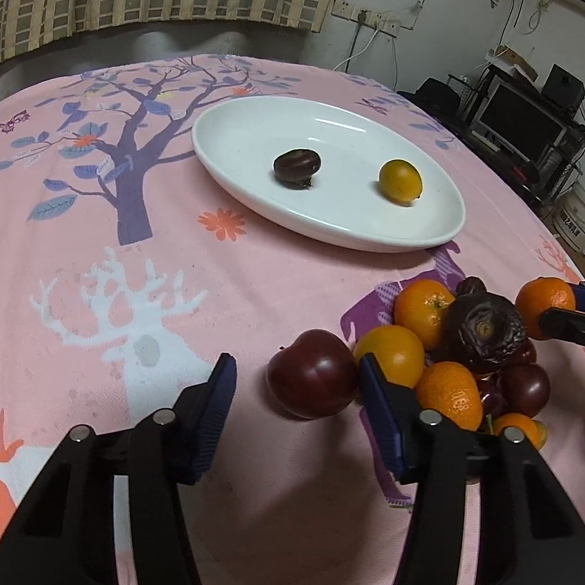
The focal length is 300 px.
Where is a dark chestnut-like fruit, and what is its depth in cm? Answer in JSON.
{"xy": [293, 167], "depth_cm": 21.0}
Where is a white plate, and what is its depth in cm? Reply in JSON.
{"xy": [240, 137], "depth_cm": 25.5}
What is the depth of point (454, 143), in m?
0.435
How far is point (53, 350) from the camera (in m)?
0.111
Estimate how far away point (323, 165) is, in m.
0.264
